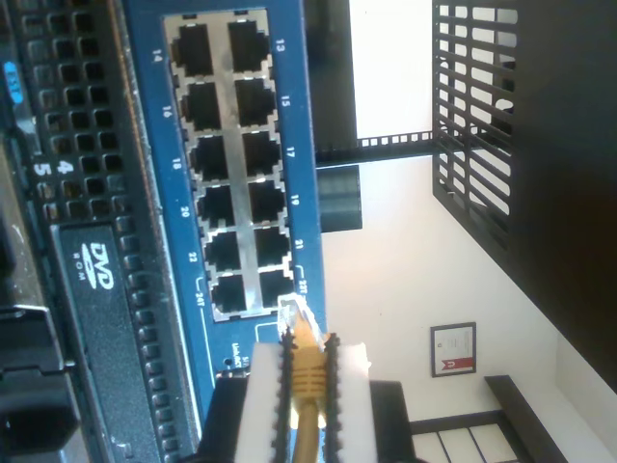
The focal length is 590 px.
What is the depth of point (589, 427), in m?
2.905
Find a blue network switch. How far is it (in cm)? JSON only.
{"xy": [222, 327], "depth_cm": 18.1}
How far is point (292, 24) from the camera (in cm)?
15.1
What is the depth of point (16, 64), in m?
0.136
